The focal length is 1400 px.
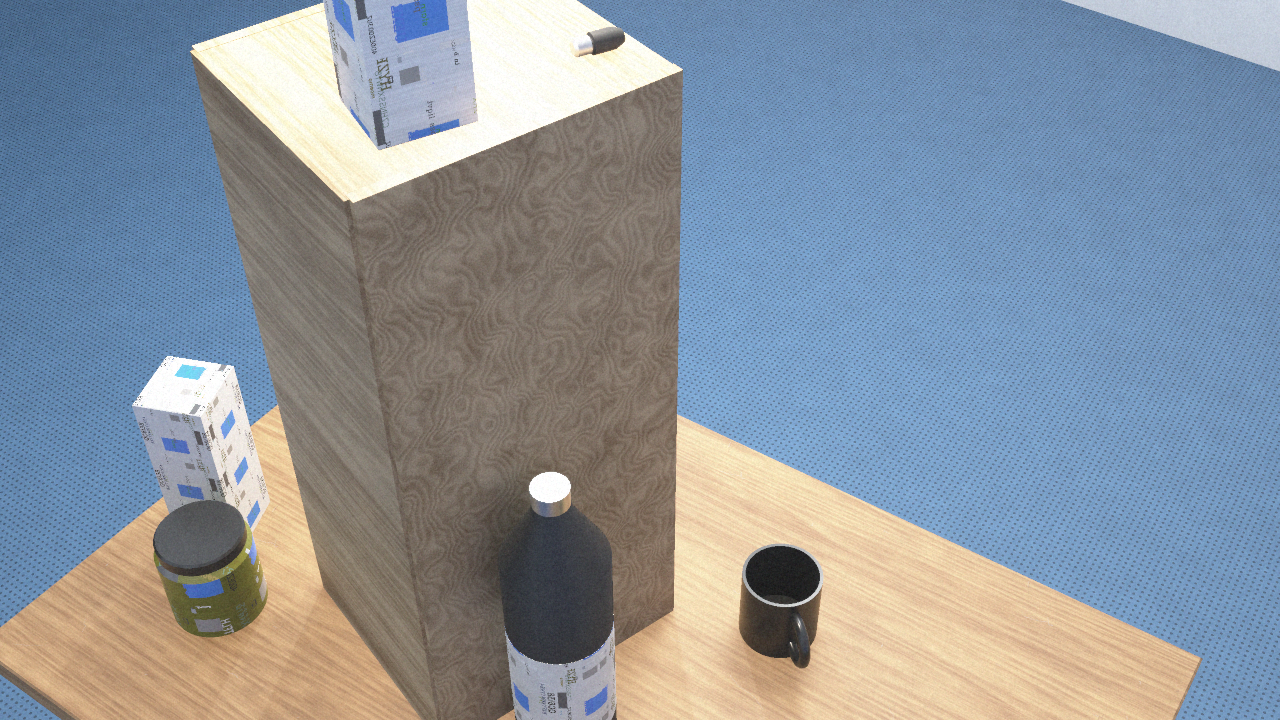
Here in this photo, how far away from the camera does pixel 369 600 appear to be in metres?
1.210

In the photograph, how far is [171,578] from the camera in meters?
1.250

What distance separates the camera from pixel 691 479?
4.759 ft

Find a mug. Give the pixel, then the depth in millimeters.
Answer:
(780,585), 1324 millimeters

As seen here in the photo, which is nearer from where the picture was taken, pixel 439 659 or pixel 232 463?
pixel 439 659

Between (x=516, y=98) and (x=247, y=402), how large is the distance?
1665 mm

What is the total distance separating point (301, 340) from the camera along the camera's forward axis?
3.398 feet

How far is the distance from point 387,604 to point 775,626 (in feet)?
1.133

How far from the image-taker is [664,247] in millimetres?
1025

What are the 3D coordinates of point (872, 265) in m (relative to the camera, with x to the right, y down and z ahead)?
(0.451, -0.183, 2.718)

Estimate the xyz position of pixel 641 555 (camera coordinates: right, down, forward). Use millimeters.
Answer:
(1, 173, 1237)

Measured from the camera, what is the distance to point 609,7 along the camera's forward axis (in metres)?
3.488

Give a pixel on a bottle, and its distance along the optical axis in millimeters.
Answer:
[558, 609], 1049 millimeters

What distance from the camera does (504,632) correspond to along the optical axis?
1170mm

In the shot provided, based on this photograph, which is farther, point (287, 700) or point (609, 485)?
point (287, 700)

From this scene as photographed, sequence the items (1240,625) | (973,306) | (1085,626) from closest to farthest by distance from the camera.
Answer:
(1085,626), (1240,625), (973,306)

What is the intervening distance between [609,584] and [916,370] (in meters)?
1.516

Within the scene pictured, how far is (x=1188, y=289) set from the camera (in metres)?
2.658

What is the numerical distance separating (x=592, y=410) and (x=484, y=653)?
9.59 inches
